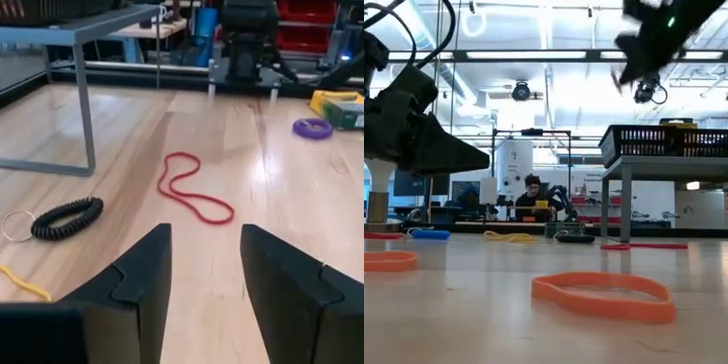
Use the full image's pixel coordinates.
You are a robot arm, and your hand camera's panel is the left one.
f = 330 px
For the black coil at x=66, y=218, what's the left/right correction for the gripper?
A. left by 10.4 centimetres B. right by 10.4 centimetres
Answer: A
Advance the TCP 9 centimetres along its approach direction: would it remain short of the black coil at x=66, y=218?
A. Yes B. No
Answer: A
